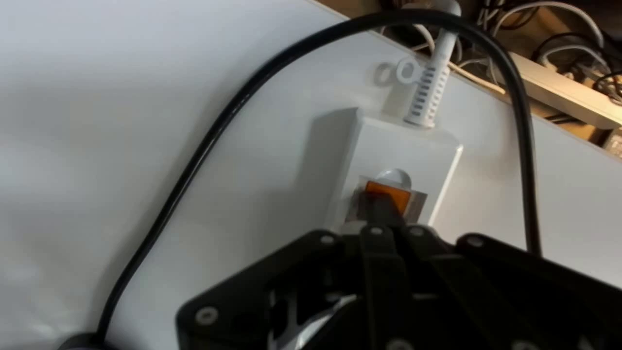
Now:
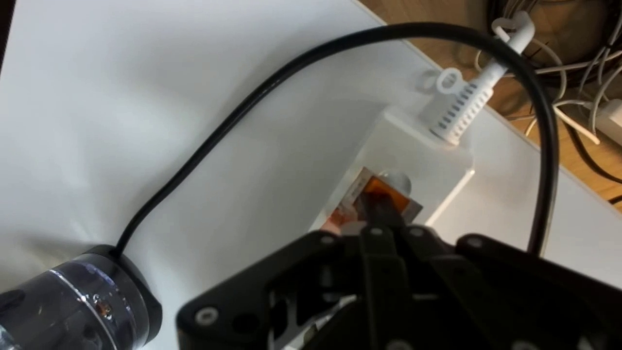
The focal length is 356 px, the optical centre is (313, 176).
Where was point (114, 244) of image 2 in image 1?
[94, 329]
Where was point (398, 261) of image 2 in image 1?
on the gripper
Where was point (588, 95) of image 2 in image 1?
[481, 52]
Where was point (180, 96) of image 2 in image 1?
[136, 145]
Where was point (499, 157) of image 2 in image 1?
[482, 124]
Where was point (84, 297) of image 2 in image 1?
out of view
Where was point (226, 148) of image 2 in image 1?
[205, 186]
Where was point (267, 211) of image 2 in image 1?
[267, 239]
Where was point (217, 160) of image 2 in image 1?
[198, 202]
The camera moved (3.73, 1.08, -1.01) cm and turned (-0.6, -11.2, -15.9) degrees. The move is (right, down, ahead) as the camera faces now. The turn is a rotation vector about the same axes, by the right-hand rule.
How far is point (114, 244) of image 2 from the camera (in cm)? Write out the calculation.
In image 1: (94, 329)
Lens distortion: small
Without the rotation = (94, 329) rotated by (0.6, 11.2, 15.9) degrees = (152, 260)
Shift in x = 152 - 114 = 38 px
Pixels from centre = 152 - 313 = -161 px
Depth = (focal length × move right - pixels from centre × move ahead) / shift = (356 × 3.73 - (-161) × (-1.01)) / 38 = (1327.88 - 162.61) / 38 = 1165.27 / 38 = 30.7 cm
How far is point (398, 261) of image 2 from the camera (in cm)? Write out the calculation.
In image 1: it moves with the camera, so can't triangulate
Depth ≈ 10.2 cm
